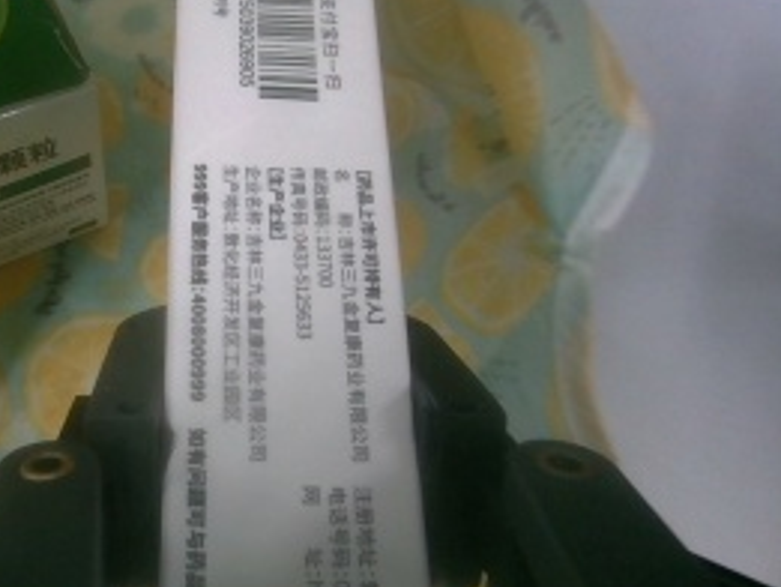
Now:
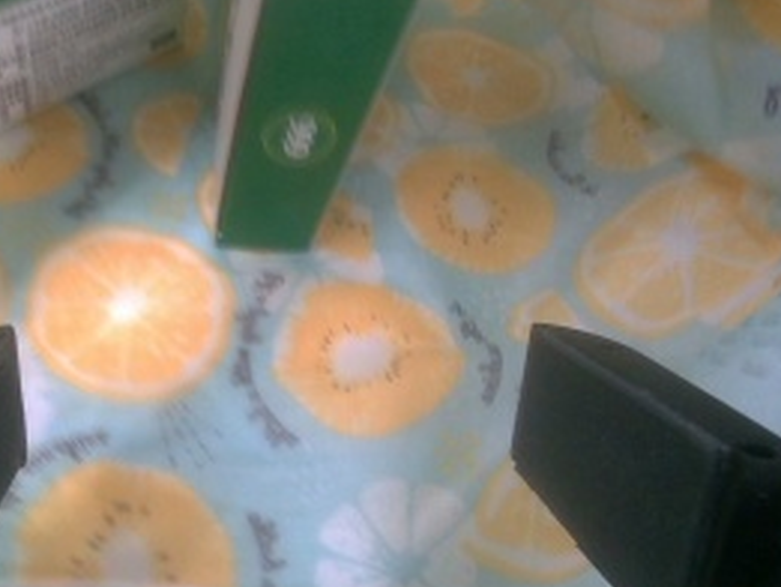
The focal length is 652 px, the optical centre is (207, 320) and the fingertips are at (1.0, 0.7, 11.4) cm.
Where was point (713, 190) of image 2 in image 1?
[528, 218]
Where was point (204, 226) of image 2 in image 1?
[148, 296]
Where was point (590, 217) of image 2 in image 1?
[450, 232]
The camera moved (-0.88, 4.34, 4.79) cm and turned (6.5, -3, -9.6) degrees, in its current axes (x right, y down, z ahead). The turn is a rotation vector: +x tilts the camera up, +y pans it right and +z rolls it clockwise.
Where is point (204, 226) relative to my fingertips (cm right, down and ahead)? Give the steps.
Match in image 1: (148, 296)
Lens distortion: small
Corrected for the turn = (148, 296) rotated by (-6.5, 3, 9.6) degrees = (181, 363)
Disparity in y = 363 - 226 = 137 px
Pixels from centre = 363 - 320 = 43 px
Depth = (focal length * move down - pixels from centre * move ahead) / disparity = (652 * 4.34 - 43 * 4.79) / 137 = (2829.68 - 205.97) / 137 = 2623.71 / 137 = 19.2 cm
Right of the camera = (x - centre x) * depth / focal length = (204 - 207) * 19.2 / 652 = -0.1 cm
Down from the camera = (y - centre y) * depth / focal length = (226 - 320) * 19.2 / 652 = -2.8 cm
From the fingertips = (right, down, depth) - fingertips = (-0.1, -2.8, 19.2) - (1.0, 0.7, 11.4) = (-1.1, -3.5, 7.8) cm
If I closed now, would that point be between the fingertips? no
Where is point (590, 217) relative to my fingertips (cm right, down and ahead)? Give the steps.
Match in image 1: (450, 232)
Lens distortion: small
Corrected for the turn = (450, 232) rotated by (-6.5, 3, 9.6) degrees = (493, 350)
Disparity in y = 350 - 217 = 133 px
Pixels from centre = 350 - 320 = 30 px
Depth = (focal length * move down - pixels from centre * move ahead) / disparity = (652 * 4.34 - 30 * 4.79) / 133 = (2829.68 - 143.7) / 133 = 2685.98 / 133 = 20.2 cm
Right of the camera = (x - centre x) * depth / focal length = (590 - 207) * 20.2 / 652 = 11.9 cm
Down from the camera = (y - centre y) * depth / focal length = (217 - 320) * 20.2 / 652 = -3.2 cm
From the fingertips = (right, down, depth) - fingertips = (11.9, -3.2, 20.2) - (1.0, 0.7, 11.4) = (10.9, -3.9, 8.8) cm
If I closed now, would that point be between the fingertips? no
